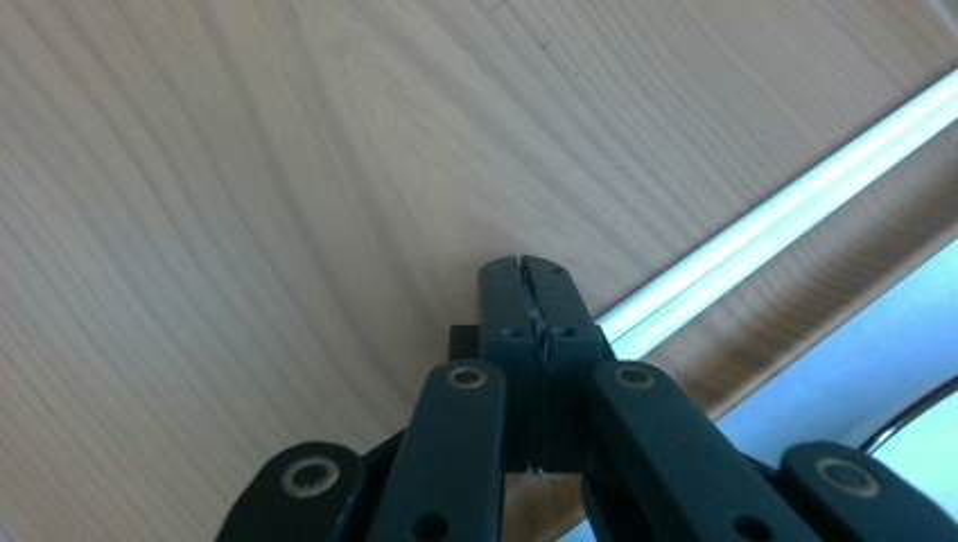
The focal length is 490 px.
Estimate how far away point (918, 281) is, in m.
0.113
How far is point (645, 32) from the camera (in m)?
0.111
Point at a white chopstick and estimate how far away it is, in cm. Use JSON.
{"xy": [642, 321], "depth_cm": 10.9}
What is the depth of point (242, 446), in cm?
11.4
